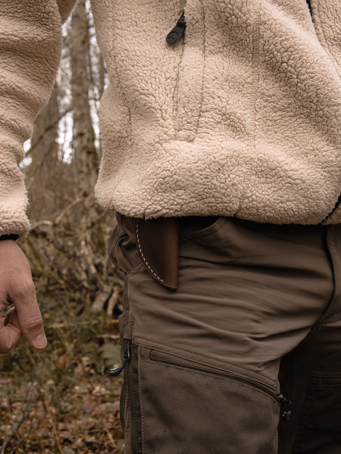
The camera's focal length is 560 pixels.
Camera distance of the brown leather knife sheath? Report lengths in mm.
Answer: 532mm
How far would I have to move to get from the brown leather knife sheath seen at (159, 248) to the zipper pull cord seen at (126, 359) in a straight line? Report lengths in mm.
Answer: 109mm
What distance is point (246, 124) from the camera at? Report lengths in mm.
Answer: 532mm
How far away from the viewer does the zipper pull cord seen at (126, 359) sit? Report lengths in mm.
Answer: 529mm
